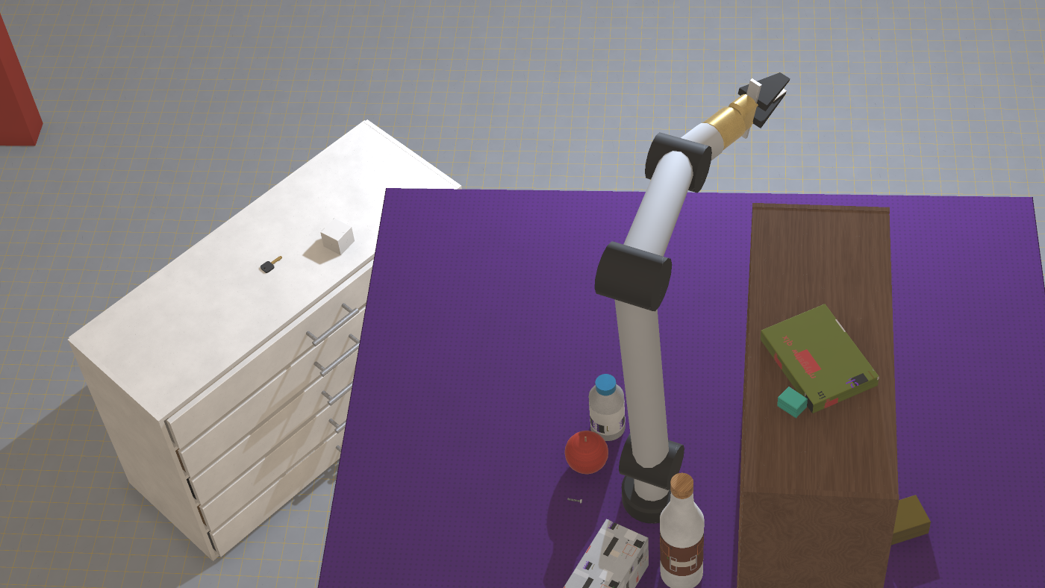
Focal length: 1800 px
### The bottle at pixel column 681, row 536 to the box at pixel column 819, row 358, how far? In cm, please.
38

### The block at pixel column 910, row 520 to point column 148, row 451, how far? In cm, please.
153

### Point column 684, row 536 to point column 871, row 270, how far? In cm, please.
44

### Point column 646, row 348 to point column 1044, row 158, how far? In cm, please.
216

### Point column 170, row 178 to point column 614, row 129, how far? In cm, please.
106

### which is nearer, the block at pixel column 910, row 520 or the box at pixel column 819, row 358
box

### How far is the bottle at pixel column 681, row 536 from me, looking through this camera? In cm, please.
241

